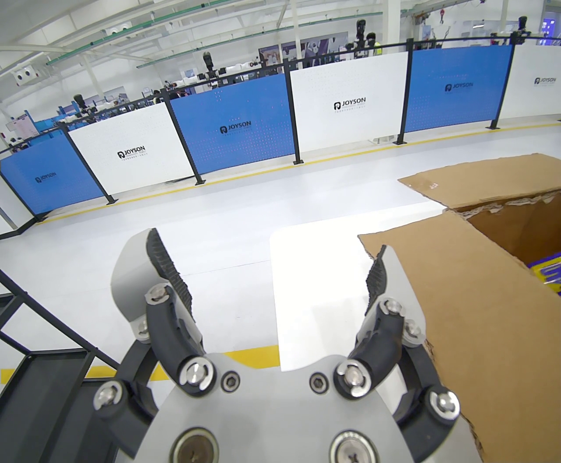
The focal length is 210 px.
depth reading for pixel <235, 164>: 2.86 m
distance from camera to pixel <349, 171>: 2.42 m
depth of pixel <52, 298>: 1.52 m
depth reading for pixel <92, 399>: 0.88 m
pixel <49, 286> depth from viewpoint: 1.63 m
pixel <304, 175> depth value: 2.52 m
